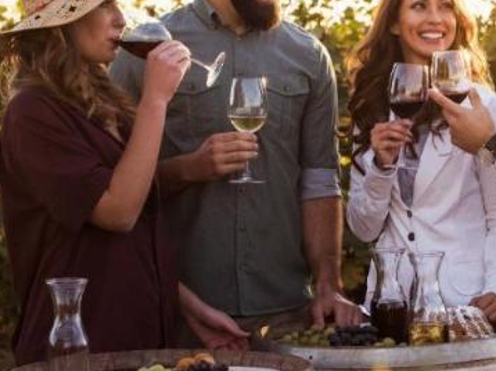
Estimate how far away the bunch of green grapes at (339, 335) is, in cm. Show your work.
Edge pixels: (279, 339), (390, 338)
Actual size ≈ 28.5 cm
Size in the image = √((390 - 279)² + (339 - 338)²) = 111 px
Focal length ≈ 1270 px
Distance = focal length × actual size / size in the image = 1270 × 28.5 / 111 = 326.1 cm
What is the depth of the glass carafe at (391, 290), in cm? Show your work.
Edge pixels: (396, 249), (396, 343)
Actual size ≈ 25.3 cm
Size in the image = 343 - 249 = 94 px
Distance = focal length × actual size / size in the image = 1270 × 25.3 / 94 = 341.8 cm
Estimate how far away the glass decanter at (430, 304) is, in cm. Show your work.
Edge pixels: (428, 251), (427, 344)
Actual size ≈ 24.3 cm
Size in the image = √((428 - 427)² + (344 - 251)²) = 93 px
Distance = focal length × actual size / size in the image = 1270 × 24.3 / 93 = 331.8 cm
